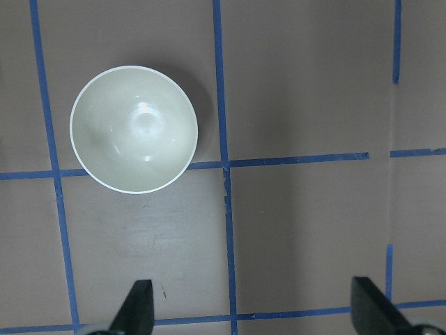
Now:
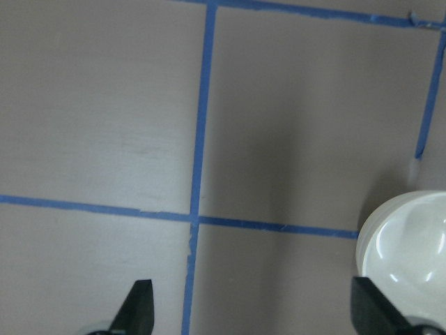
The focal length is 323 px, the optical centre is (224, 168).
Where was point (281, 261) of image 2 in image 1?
[301, 188]
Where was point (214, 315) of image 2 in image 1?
[254, 244]
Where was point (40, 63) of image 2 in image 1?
[86, 57]
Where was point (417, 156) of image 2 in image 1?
[394, 81]
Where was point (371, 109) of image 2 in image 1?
[350, 51]
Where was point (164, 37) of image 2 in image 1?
[180, 21]
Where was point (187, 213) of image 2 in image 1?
[219, 160]
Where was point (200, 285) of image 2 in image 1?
[238, 220]
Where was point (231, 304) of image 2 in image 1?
[266, 232]
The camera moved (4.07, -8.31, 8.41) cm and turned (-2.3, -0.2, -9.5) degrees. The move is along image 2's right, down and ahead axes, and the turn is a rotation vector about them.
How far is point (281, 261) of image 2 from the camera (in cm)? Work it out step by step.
Same point in image 1: (301, 188)
Lens distortion: small
Corrected for the turn = (301, 188) rotated by (2.3, 0.2, 9.5) degrees = (299, 188)
Parallax in y = 188 - 261 = -73 px
Pixels from centre = 188 - 168 = 20 px
Depth = (focal length × move down - pixels from centre × move ahead) / parallax = (323 × (-8.31) - 20 × 8.41) / (-73) = (-2684.13 - 168.2) / (-73) = -2852.33 / (-73) = 39.1 cm
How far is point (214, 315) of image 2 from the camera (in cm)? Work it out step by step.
Same point in image 1: (254, 244)
Lens distortion: small
Corrected for the turn = (254, 244) rotated by (2.3, 0.2, 9.5) degrees = (243, 234)
Parallax in y = 234 - 315 = -81 px
Pixels from centre = 234 - 168 = 66 px
Depth = (focal length × move down - pixels from centre × move ahead) / parallax = (323 × (-8.31) - 66 × 8.41) / (-81) = (-2684.13 - 555.06) / (-81) = -3239.19 / (-81) = 40.0 cm
